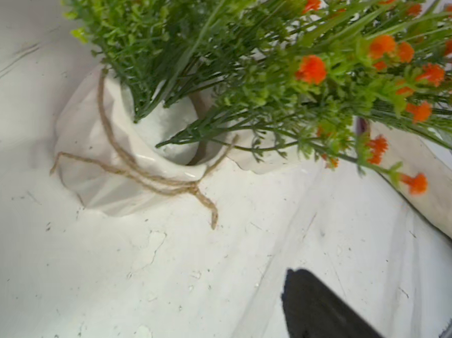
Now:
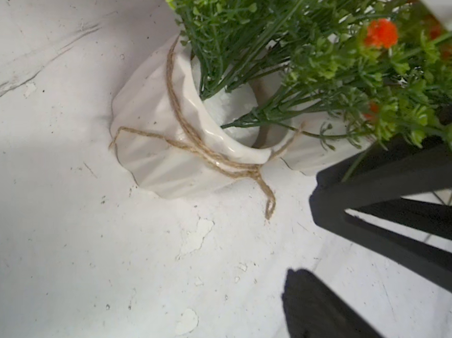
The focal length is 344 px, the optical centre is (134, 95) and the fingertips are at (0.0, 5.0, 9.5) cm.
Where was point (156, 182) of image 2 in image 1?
[102, 202]
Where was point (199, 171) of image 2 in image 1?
[138, 191]
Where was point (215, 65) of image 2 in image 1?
[141, 88]
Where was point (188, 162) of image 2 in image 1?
[126, 185]
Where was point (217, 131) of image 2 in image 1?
[149, 154]
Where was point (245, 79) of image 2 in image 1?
[181, 94]
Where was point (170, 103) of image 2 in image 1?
[103, 127]
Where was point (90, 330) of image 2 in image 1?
out of view
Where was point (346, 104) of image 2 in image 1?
[269, 121]
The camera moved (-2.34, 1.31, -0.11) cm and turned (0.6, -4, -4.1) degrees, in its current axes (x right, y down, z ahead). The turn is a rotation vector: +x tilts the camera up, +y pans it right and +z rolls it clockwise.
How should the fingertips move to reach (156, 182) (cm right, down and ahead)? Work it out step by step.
Match in image 1: (102, 202)
Lens distortion: small
Without the rotation = (102, 202) rotated by (-0.6, 4, 4.1) degrees = (118, 204)
Parallax in x = 118 - 156 = -38 px
Pixels from centre = 118 - 134 = -16 px
Depth = (focal length · move right - pixels from centre · move ahead) / parallax = (344 · (-2.34) - (-16) · (-0.11)) / (-38) = (-804.96 - 1.76) / (-38) = -806.72 / (-38) = 21.2 cm
Right of the camera ≈ 1.4 cm
Down from the camera ≈ 5.0 cm
From the fingertips = (right, down, depth) - fingertips = (1.4, 5.0, 21.2) - (0.0, 5.0, 9.5) = (1.4, 0.0, 11.7) cm
Is that point where the fingertips would close? no
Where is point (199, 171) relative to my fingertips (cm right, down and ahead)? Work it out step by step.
Match in image 1: (138, 191)
Lens distortion: small
Without the rotation = (138, 191) rotated by (-0.6, 4, 4.1) degrees = (155, 196)
Parallax in x = 155 - 199 = -44 px
Pixels from centre = 155 - 134 = 21 px
Depth = (focal length · move right - pixels from centre · move ahead) / parallax = (344 · (-2.34) - 21 · (-0.11)) / (-44) = (-804.96 - (-2.31)) / (-44) = -802.65 / (-44) = 18.2 cm
Right of the camera ≈ 3.5 cm
Down from the camera ≈ 3.8 cm
From the fingertips = (right, down, depth) - fingertips = (3.5, 3.8, 18.2) - (0.0, 5.0, 9.5) = (3.5, -1.2, 8.7) cm
Is that point where the fingertips would close? no
